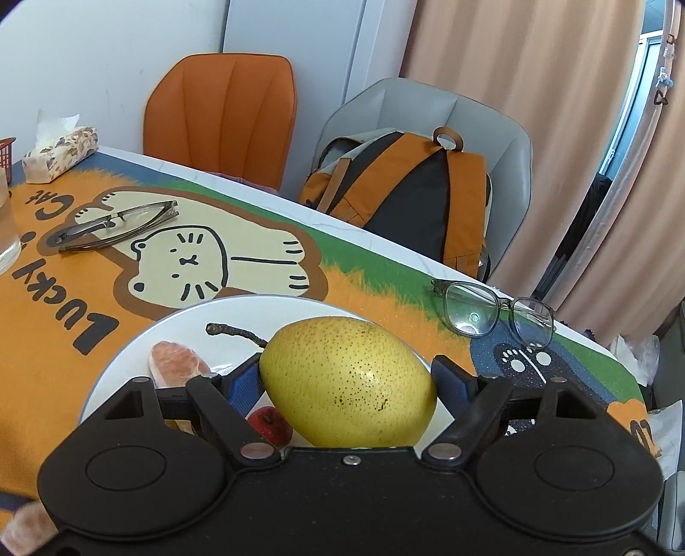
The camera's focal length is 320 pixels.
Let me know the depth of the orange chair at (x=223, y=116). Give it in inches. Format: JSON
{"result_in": 32.2}
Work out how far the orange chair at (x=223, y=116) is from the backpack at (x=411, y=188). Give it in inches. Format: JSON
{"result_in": 26.0}
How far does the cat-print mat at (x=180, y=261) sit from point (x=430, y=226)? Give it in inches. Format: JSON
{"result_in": 15.6}
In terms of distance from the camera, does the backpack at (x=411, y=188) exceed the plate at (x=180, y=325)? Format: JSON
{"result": true}
